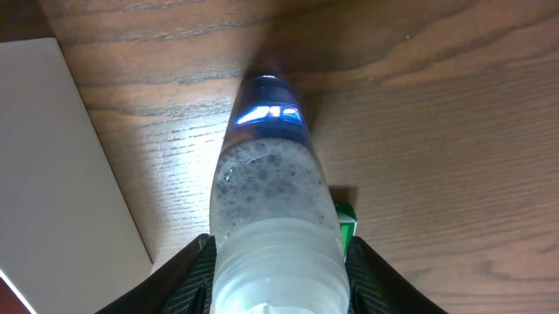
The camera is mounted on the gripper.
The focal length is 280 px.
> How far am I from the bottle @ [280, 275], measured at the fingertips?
Estimated at 0.027 metres.
